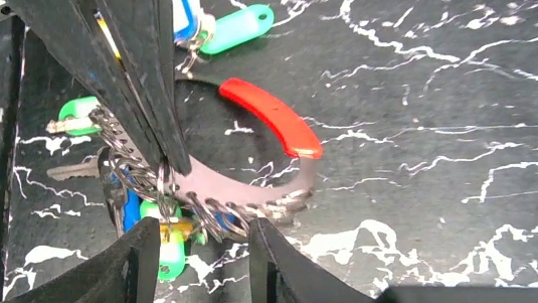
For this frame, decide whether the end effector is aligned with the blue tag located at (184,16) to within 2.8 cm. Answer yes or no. yes
